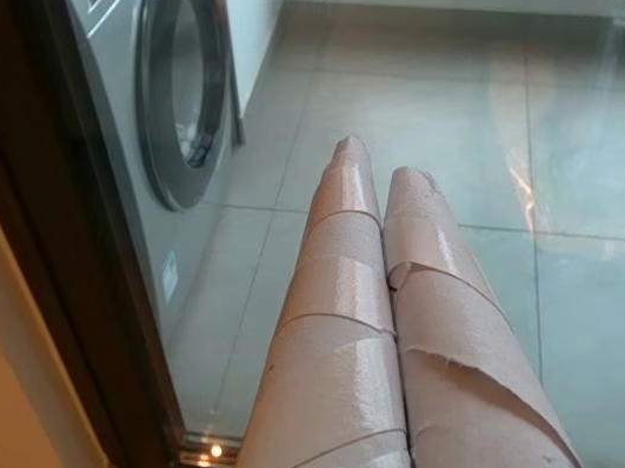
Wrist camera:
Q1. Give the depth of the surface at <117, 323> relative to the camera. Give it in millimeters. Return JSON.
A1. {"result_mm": 900}

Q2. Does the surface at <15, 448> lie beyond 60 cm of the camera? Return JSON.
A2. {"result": true}

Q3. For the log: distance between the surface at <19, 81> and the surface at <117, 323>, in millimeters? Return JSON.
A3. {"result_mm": 357}

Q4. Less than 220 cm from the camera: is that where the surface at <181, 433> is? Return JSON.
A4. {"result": true}

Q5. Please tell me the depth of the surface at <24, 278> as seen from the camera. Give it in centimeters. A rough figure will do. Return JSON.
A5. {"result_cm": 83}

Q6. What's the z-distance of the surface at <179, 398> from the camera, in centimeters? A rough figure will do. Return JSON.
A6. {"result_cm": 117}

